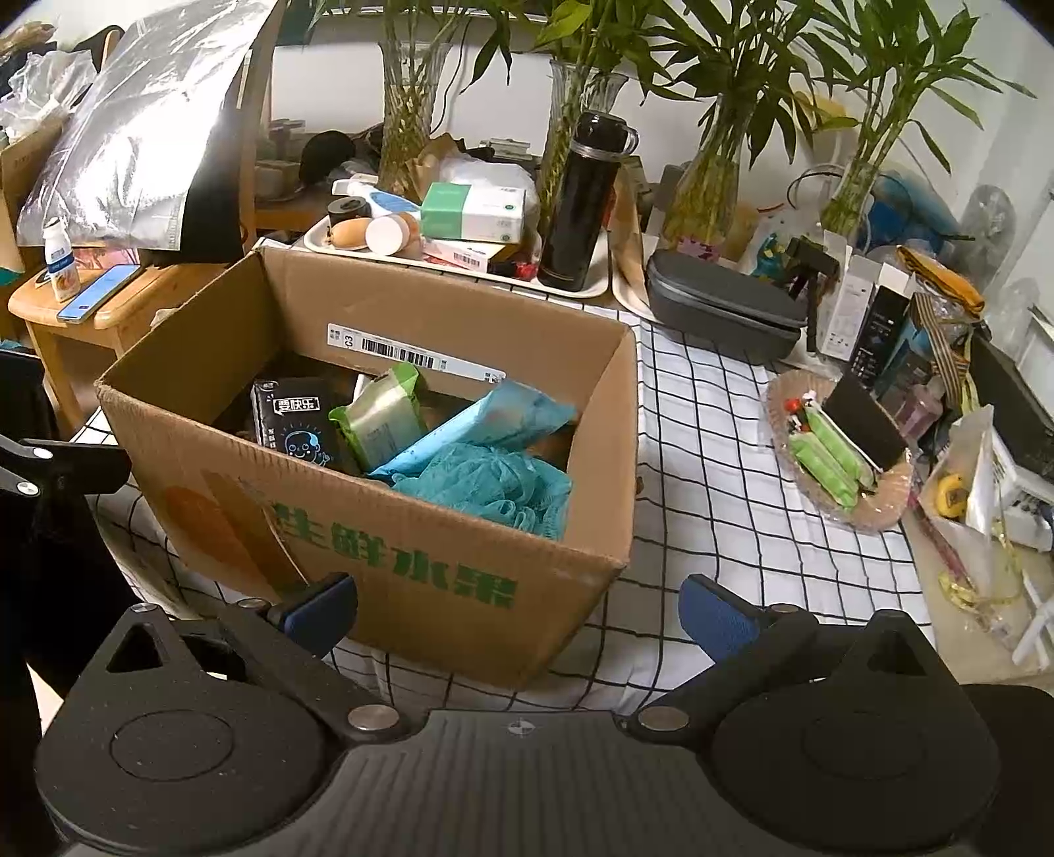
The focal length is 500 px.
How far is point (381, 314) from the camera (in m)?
0.30
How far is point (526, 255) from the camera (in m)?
0.64
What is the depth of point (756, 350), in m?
0.56
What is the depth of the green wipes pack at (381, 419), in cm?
32.1
